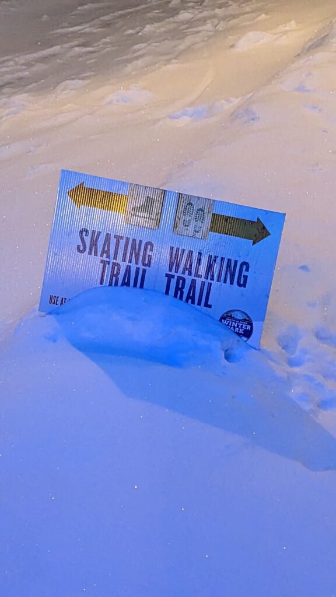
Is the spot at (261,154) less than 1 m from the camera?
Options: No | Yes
No
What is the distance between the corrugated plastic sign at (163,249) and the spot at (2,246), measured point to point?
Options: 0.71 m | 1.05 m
0.71 m
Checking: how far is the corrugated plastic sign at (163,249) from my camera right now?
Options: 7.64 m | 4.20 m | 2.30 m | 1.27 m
2.30 m
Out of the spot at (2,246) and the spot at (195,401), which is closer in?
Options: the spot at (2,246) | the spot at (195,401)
the spot at (195,401)
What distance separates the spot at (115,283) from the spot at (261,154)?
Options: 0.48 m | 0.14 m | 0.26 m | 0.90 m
0.90 m
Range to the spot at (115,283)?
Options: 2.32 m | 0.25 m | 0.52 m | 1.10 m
2.32 m
